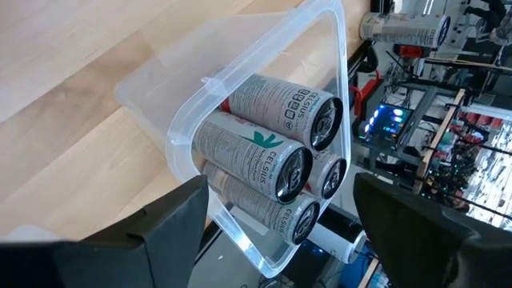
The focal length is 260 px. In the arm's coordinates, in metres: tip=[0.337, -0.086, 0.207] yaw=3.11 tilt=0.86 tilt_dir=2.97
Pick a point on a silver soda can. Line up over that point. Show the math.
Silver soda can: at (289, 219)
Going straight down, the gripper lands at: (185, 140)
Gap right in the picture ≈ 0.107 m
Gap up in the picture ≈ -0.129 m
Picture right, in the arm's axes = (cos(yaw), sin(yaw)) = (cos(3.11), sin(3.11)) = (-1.000, 0.032)
Picture up, in the arm's axes = (-sin(yaw), cos(yaw)) = (-0.032, -1.000)
Move = gap right × picture right + gap up × picture up = 0.107 × (-1.000, 0.032) + (-0.129) × (-0.032, -1.000) = (-0.103, 0.132) m
Target = tip + move = (0.337, -0.086) + (-0.103, 0.132) = (0.234, 0.046) m
Distance to move = √((-0.103)² + 0.132²) = 0.167 m
Lined up already (within 0.02 m)? 0.167 ≥ 0.02, so no
